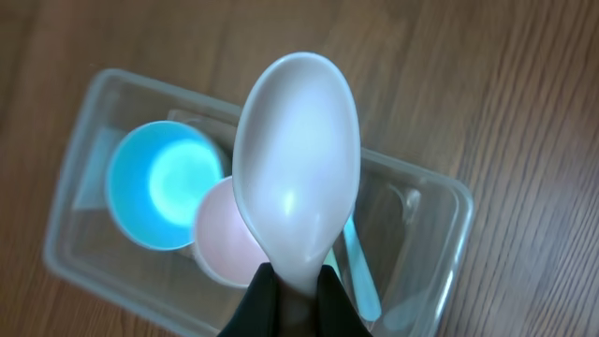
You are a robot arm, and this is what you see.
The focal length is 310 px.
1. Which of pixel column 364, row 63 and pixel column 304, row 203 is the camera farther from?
Pixel column 364, row 63.
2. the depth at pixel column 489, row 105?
29.1 centimeters.
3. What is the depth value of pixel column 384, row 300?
30.9 centimeters.
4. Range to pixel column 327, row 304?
6.8 centimeters.
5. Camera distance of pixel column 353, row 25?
31.5 centimeters.
